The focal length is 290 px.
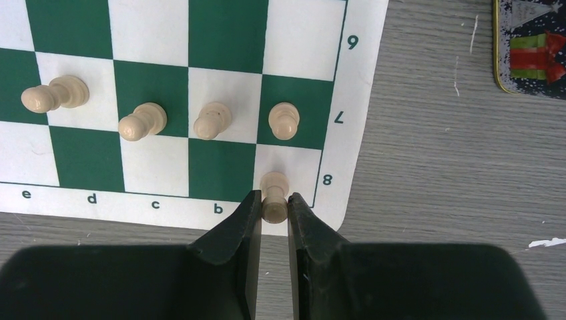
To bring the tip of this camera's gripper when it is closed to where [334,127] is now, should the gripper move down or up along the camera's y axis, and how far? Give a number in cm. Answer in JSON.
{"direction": "up", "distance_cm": 3.8}

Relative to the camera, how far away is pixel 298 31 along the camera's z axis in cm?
13.9

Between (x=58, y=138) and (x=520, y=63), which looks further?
(x=58, y=138)

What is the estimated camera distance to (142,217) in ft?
0.574

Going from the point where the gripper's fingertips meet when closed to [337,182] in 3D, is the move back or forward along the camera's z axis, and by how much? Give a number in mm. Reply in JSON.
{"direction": "forward", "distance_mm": 19}

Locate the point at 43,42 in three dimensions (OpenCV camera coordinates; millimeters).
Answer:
(-114, -59, 138)

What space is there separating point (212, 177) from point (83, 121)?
0.074 metres

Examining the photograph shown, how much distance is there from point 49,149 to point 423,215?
0.222 m

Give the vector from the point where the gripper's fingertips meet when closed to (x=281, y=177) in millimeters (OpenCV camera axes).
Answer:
(4, -11, 12)

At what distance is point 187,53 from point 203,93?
20 millimetres

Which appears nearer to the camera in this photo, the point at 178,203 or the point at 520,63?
the point at 520,63

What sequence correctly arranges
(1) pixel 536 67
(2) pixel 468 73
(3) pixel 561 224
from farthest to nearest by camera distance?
1. (3) pixel 561 224
2. (2) pixel 468 73
3. (1) pixel 536 67

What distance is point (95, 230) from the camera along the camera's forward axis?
17.8 centimetres

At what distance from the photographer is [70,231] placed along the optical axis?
0.585 feet

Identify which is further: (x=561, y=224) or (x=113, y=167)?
(x=561, y=224)

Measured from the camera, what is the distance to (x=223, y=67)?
0.144 m

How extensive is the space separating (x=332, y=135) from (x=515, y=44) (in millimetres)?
92

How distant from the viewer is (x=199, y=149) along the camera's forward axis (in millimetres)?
160

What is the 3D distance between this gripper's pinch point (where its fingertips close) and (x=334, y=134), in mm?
48

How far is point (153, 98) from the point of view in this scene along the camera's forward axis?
14.9 cm

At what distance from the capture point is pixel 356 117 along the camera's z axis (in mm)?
154

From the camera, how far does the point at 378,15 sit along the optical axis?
5.39 inches

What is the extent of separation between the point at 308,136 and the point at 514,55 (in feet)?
0.339

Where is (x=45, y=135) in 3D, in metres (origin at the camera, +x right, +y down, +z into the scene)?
(-0.127, -0.016, 0.155)

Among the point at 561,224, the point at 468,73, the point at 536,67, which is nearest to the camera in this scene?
the point at 536,67

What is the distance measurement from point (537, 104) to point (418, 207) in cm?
8.3

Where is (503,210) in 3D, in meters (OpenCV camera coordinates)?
(0.140, 0.029, 0.179)
